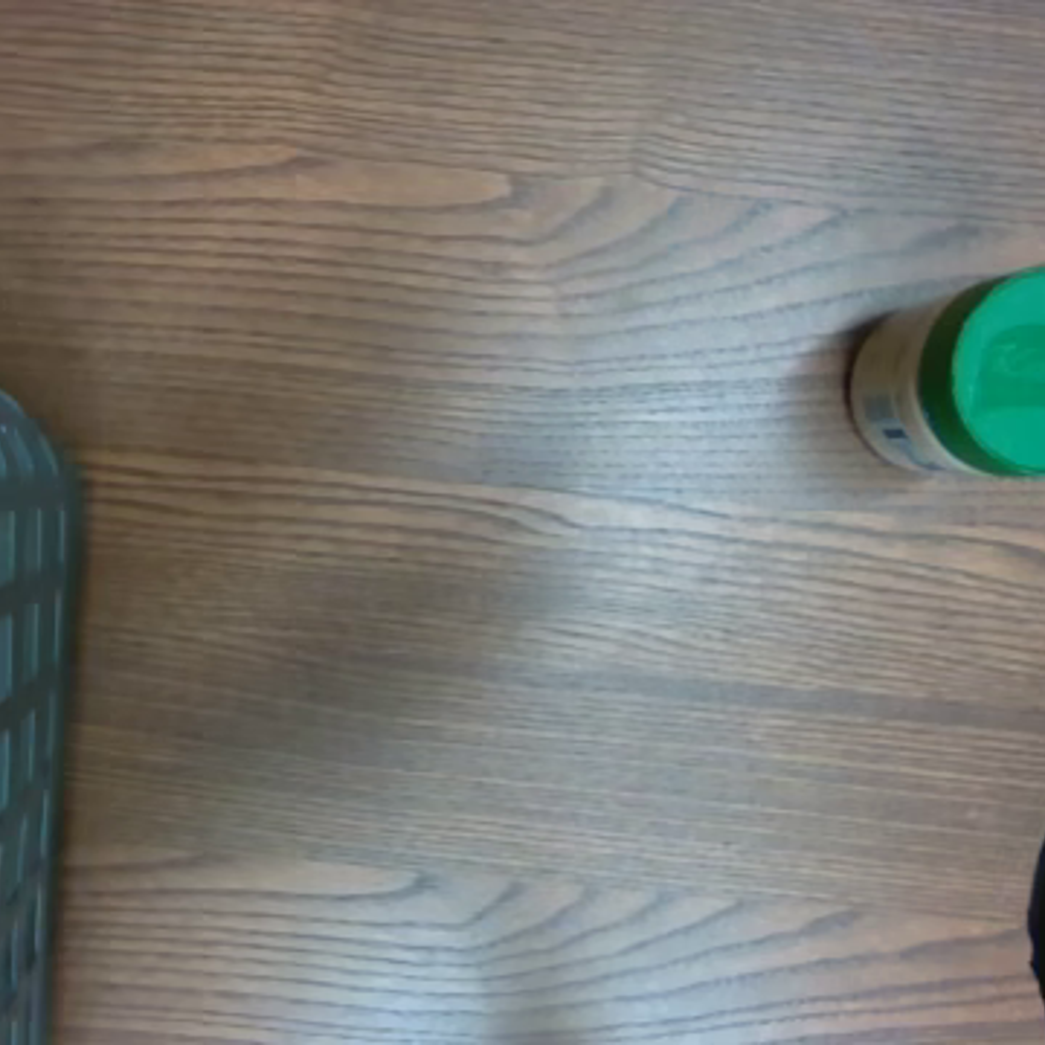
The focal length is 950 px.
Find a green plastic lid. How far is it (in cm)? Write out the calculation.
Pixel: (1040, 358)
Opposite edges: (1039, 271), (1039, 474)
Apparent span = 474 − 271 = 203 px
Actual span ≈ 6.3 cm
Distance = focal length × actual span / apparent span = 950 × 6.3 / 203 = 29.5 cm
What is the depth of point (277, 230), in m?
0.373
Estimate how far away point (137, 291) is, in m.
0.374
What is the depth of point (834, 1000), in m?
0.398
